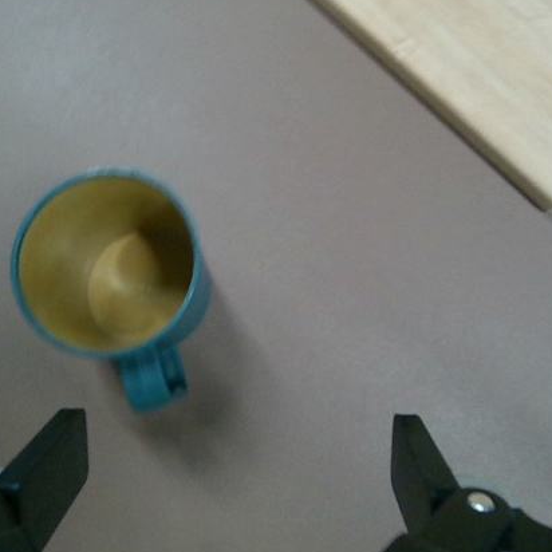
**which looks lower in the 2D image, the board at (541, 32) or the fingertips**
the fingertips

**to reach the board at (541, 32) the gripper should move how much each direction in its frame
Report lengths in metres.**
right: 0.193, up: 0.190, forward: 0.205

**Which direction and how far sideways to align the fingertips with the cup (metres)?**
left: 0.089

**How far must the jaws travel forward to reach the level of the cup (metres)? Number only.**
0.156

